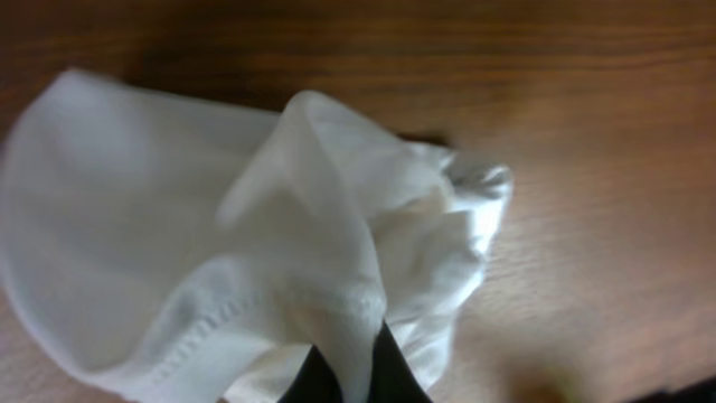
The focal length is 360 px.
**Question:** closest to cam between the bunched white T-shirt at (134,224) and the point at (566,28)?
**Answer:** The bunched white T-shirt at (134,224)

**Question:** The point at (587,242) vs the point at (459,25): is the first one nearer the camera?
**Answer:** No

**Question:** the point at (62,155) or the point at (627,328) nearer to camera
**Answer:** The point at (62,155)

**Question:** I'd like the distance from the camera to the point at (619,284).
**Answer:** 30.0 centimeters

